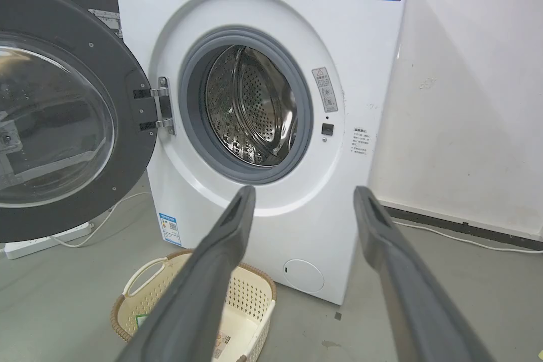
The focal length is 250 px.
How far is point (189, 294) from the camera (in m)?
0.063
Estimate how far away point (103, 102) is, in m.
0.478
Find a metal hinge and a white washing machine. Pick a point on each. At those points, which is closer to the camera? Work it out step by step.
Metal hinge: pixel (159, 93), depth ≈ 57.8 cm
White washing machine: pixel (262, 72), depth ≈ 77.3 cm
Depths: 57.8 < 77.3
Closer: metal hinge
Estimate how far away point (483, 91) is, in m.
0.783
